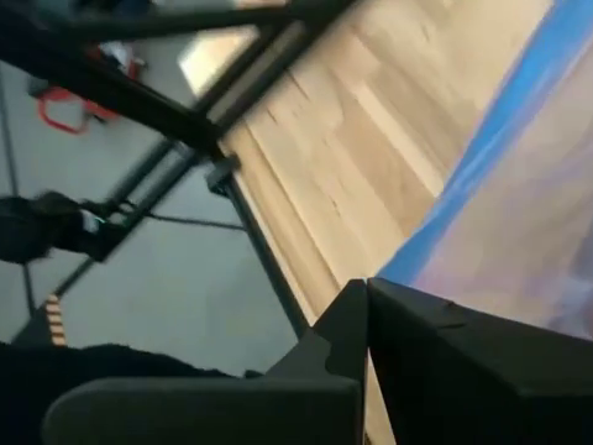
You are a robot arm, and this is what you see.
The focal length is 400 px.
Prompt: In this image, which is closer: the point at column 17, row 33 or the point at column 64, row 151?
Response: The point at column 17, row 33, by the look of it.

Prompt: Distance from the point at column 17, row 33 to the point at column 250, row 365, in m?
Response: Straight line: 1.23 m.

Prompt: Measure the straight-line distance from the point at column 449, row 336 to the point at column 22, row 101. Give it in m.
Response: About 3.44 m.

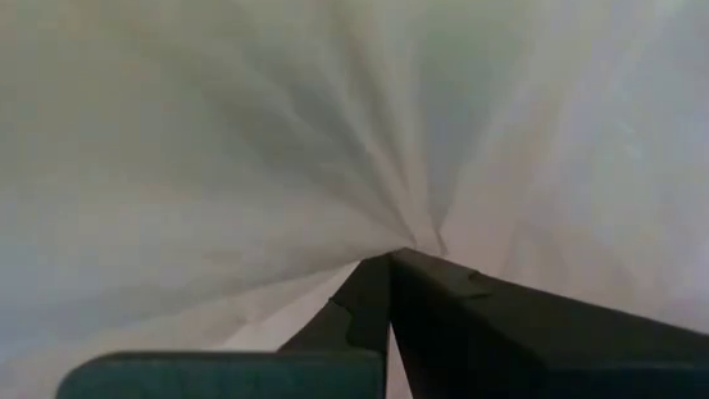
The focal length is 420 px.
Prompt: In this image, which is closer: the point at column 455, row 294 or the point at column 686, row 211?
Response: The point at column 455, row 294, by the look of it.

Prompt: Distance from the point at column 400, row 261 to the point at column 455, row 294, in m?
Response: Straight line: 0.03 m.

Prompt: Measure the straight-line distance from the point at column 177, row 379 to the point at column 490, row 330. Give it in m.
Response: About 0.04 m.

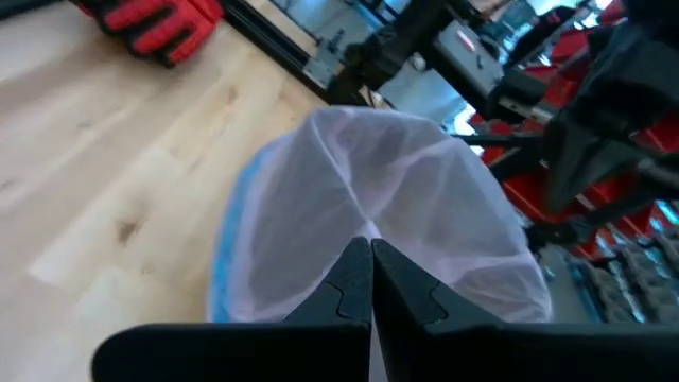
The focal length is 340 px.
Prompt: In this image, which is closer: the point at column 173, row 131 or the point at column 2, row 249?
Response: The point at column 2, row 249, by the look of it.

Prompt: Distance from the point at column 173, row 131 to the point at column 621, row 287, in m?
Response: Straight line: 3.73 m.

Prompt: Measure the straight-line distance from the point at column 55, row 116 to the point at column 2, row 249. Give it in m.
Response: About 0.15 m.

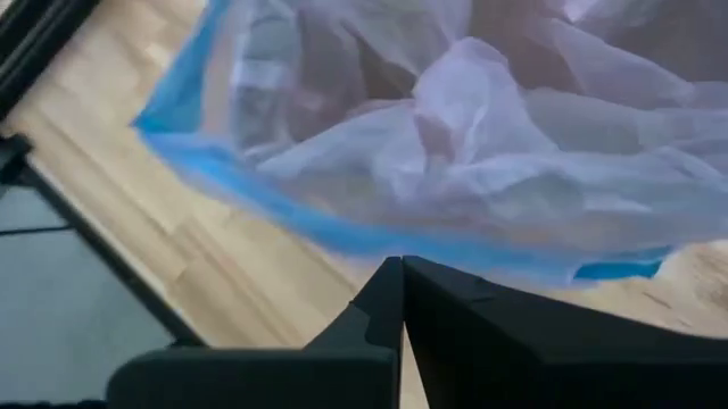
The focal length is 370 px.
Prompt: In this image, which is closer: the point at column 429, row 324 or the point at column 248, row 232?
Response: The point at column 429, row 324, by the look of it.

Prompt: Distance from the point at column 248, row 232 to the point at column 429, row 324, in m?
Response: Straight line: 0.34 m.

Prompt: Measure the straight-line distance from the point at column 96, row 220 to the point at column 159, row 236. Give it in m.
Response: About 0.08 m.

